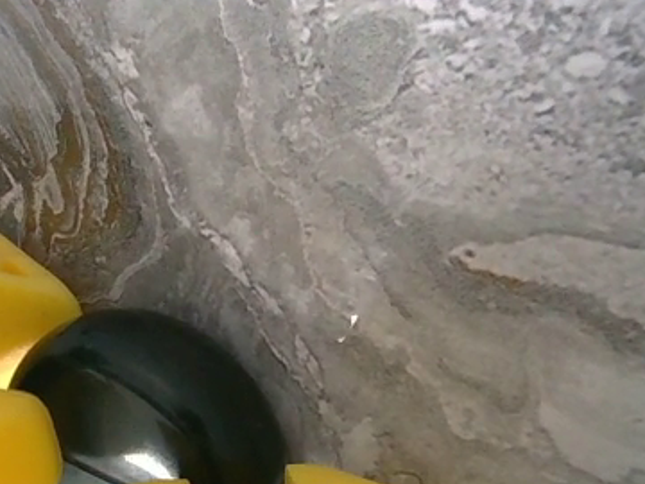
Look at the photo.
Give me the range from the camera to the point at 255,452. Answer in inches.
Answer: Looks like 3.9 inches.
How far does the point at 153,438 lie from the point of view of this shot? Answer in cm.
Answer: Roughly 9.5 centimeters.
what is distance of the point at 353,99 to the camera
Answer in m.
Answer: Its depth is about 0.084 meters.
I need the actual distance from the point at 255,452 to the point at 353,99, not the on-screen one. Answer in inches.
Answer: Close to 2.0 inches.
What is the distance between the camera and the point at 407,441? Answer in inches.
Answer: That's 3.7 inches.
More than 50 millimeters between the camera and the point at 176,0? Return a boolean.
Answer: true
